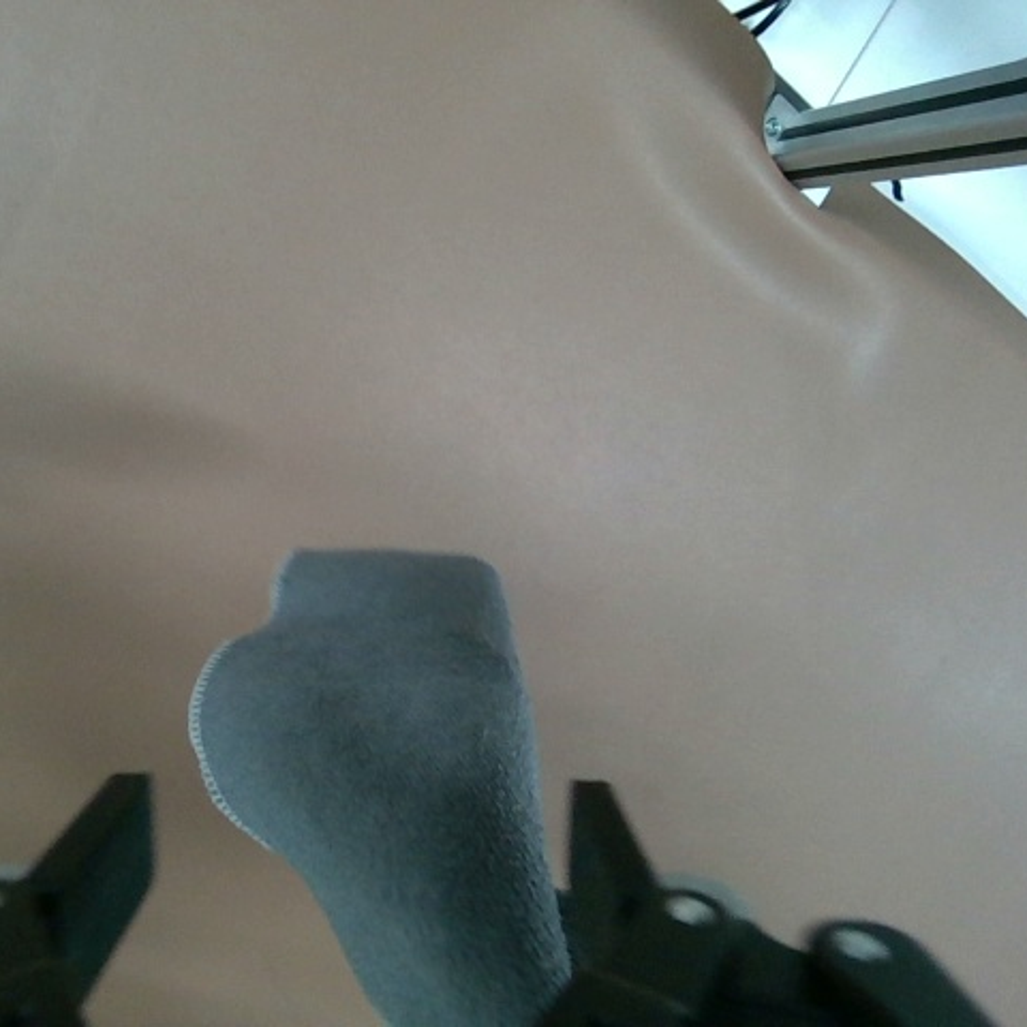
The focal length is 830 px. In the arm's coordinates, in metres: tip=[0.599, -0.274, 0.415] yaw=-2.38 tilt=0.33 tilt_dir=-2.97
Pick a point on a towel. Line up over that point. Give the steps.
Towel: at (386, 794)
Going straight down, the gripper lands at: (323, 734)
Offset right in the image ≈ 0.011 m
Offset up in the image ≈ -0.008 m
Image right, in the arm's axes = (cos(yaw), sin(yaw)) = (cos(-2.38), sin(-2.38)) = (-0.724, -0.690)
Image up, in the arm's axes = (-sin(yaw), cos(yaw)) = (0.690, -0.724)
Move = offset right · image right + offset up · image up = 0.011 · (-0.724, -0.690) + (-0.008) · (0.690, -0.724) = (-0.013, -0.002) m
Goal = tip + move = (0.599, -0.274) + (-0.013, -0.002) = (0.586, -0.276) m
Distance to move = √((-0.013)² + (-0.002)²) = 0.013 m
Lined up to begin with (within 0.02 m)? 0.013 < 0.02, so yes
